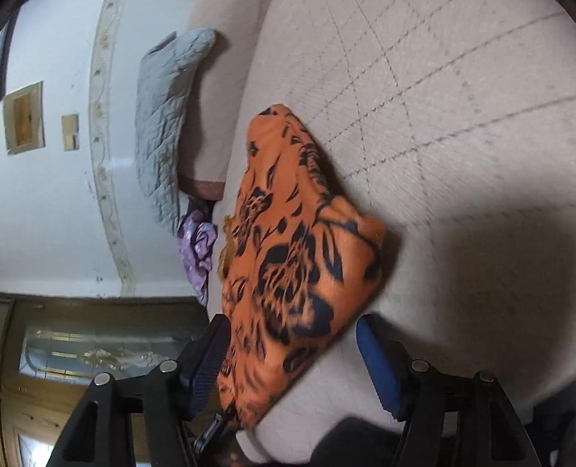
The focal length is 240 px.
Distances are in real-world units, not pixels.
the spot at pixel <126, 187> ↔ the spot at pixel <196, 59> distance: 76 centimeters
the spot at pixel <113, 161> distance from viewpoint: 85 centimeters
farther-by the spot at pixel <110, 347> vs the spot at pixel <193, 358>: 94 centimeters
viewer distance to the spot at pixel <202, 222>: 81 centimeters
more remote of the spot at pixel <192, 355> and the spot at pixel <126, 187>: the spot at pixel <126, 187>
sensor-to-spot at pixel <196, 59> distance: 46 centimeters
